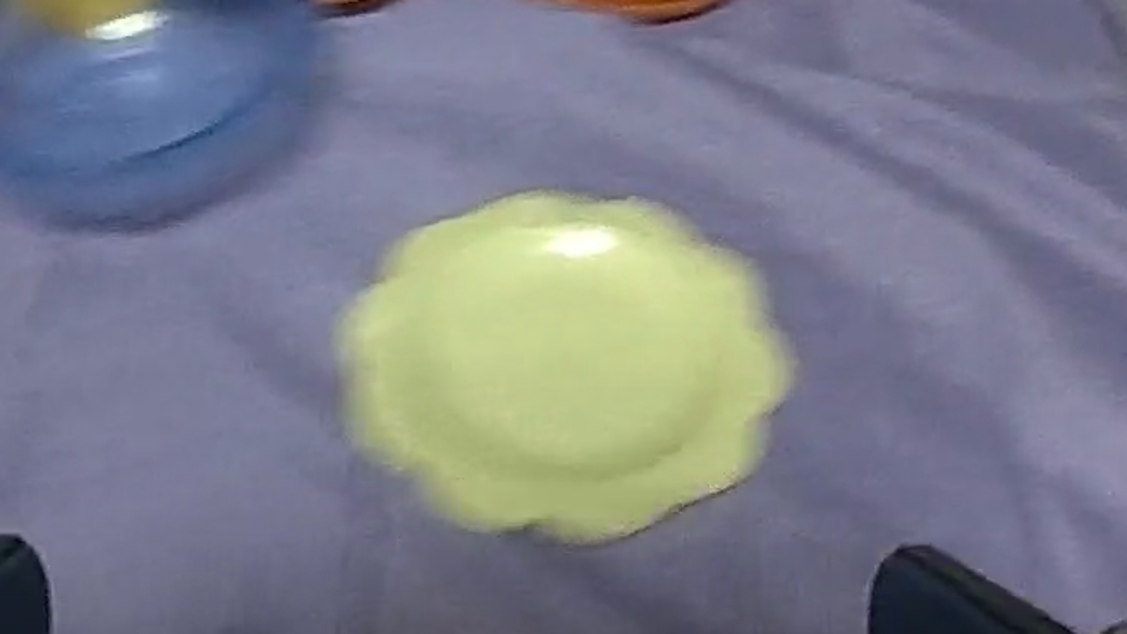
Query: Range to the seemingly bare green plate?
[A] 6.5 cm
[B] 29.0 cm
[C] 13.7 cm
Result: B
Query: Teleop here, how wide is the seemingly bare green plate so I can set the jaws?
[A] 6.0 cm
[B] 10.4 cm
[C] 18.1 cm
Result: B
